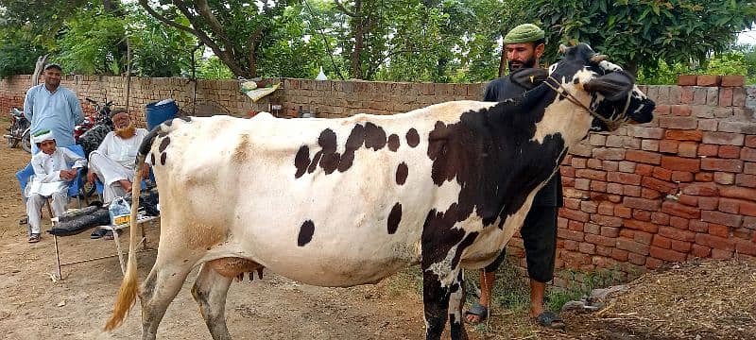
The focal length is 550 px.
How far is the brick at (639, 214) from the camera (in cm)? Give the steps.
Edges: (624, 218), (651, 212)
Physical size ≈ 22.0 cm
Size in pixels = sqrt((651 - 624)^2 + (218 - 212)^2) = 28 px
Depth = focal length * physical size / size in pixels = 550 * 22.0 / 28 = 432.1 cm
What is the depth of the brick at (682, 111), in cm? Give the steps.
Edges: (670, 110), (691, 111)
Physical size ≈ 15.3 cm
Size in pixels = sqrt((691 - 670)^2 + (111 - 110)^2) = 21 px
Depth = focal length * physical size / size in pixels = 550 * 15.3 / 21 = 400.7 cm
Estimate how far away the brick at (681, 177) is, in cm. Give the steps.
Edges: (671, 175), (694, 177)
Physical size ≈ 16.5 cm
Size in pixels = sqrt((694 - 671)^2 + (177 - 175)^2) = 23 px
Depth = focal length * physical size / size in pixels = 550 * 16.5 / 23 = 394.6 cm
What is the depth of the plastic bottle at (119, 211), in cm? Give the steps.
Edges: (119, 197), (119, 225)
Physical size ≈ 26.3 cm
Size in pixels = 225 - 197 = 28 px
Depth = focal length * physical size / size in pixels = 550 * 26.3 / 28 = 516.6 cm
